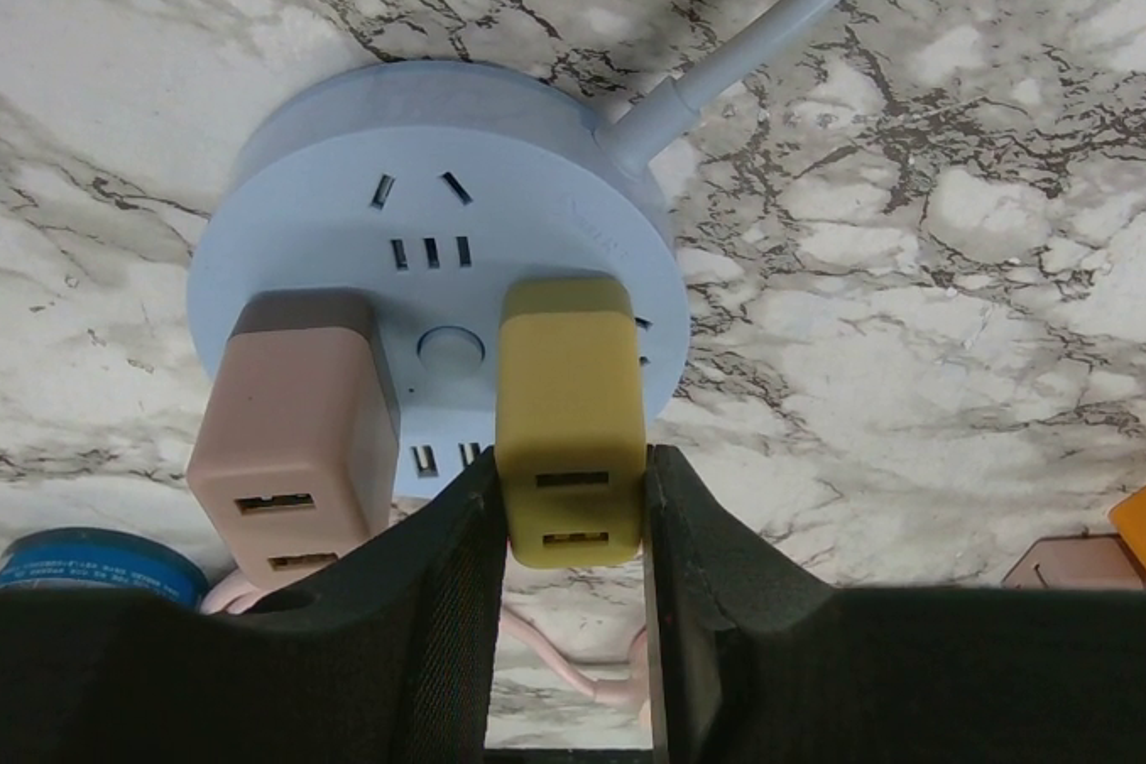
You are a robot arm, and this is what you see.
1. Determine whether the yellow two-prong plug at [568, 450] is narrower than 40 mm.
Yes
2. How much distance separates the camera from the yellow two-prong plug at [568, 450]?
Roughly 0.124 m.
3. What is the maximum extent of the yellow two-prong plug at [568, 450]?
It measures roughly 0.056 m.
